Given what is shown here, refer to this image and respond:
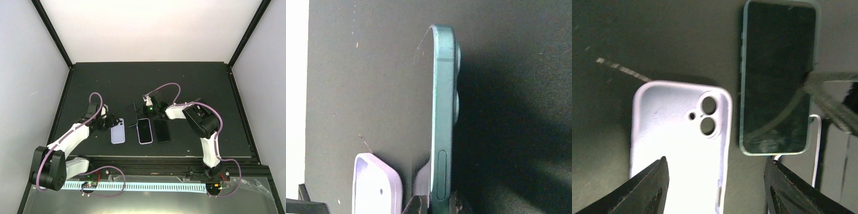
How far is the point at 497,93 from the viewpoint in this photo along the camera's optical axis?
0.353 ft

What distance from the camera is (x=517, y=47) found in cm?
10.0

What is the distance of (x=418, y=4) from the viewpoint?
159 millimetres

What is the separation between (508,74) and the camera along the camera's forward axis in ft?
0.338

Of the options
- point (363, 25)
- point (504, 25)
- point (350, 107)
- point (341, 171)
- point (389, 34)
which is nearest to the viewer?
point (504, 25)

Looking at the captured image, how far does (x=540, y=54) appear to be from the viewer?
0.092m

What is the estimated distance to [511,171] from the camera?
100mm

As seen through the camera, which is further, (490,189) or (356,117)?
(356,117)

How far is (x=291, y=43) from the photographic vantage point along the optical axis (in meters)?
0.507

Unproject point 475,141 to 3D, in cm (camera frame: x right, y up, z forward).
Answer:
(2.3, -1.7, 11.7)

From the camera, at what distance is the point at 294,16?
0.499 metres

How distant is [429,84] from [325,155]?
0.937 feet

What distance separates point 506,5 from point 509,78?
3.1 centimetres

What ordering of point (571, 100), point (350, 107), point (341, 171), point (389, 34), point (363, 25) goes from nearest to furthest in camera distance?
point (571, 100)
point (389, 34)
point (363, 25)
point (350, 107)
point (341, 171)

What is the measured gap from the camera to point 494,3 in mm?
110

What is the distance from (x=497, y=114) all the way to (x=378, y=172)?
0.128 m

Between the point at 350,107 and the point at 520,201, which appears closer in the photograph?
the point at 520,201

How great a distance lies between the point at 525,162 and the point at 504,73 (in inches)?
1.51

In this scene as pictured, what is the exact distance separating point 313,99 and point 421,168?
13.81 inches

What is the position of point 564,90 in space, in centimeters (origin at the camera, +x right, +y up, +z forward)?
(4.7, 0.6, 8.4)

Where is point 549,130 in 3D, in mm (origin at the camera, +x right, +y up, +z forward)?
(44, -9, 88)

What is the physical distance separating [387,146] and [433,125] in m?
0.121

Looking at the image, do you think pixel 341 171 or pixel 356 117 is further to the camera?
pixel 341 171
